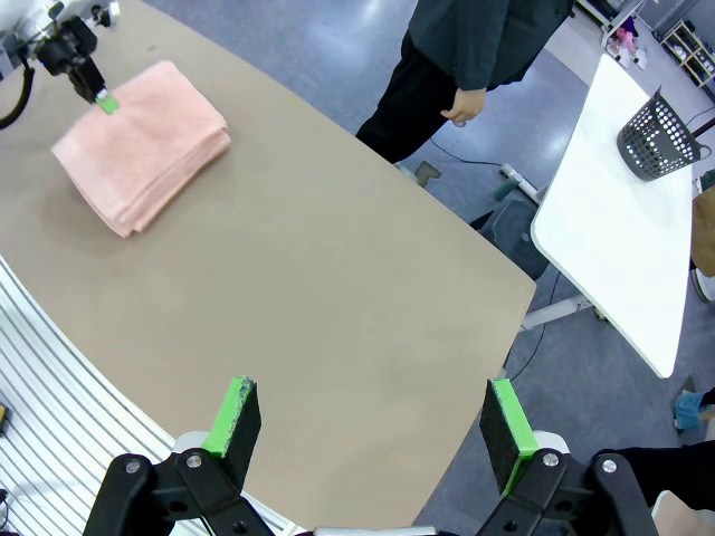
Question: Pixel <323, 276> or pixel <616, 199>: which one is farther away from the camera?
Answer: Pixel <616, 199>.

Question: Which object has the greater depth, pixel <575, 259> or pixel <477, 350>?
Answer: Pixel <575, 259>.

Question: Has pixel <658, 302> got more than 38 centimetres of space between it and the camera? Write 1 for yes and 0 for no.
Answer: 1

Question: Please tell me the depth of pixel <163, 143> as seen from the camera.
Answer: 55.3 centimetres.

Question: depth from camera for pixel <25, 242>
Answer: 50.6 centimetres.

